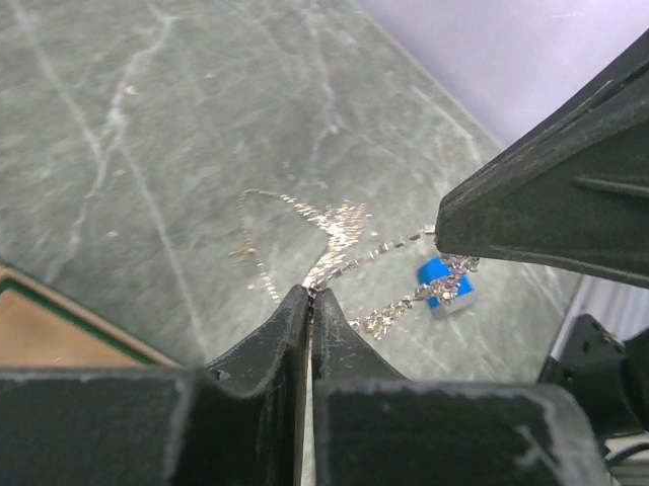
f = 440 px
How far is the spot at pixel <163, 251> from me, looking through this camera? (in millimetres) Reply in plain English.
Relative to the camera, the spot at pixel <163, 251> sits at a depth of 332 millimetres.
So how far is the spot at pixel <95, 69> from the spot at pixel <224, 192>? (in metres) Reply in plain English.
The real-world distance between the spot at pixel <95, 69> and the spot at pixel <224, 192> is approximately 0.156 metres.
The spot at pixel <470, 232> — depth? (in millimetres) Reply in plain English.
From the viewpoint of this photo, the spot at pixel <470, 232> is 114 millimetres away.
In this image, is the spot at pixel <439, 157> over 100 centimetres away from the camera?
No.
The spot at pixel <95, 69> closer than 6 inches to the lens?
No.
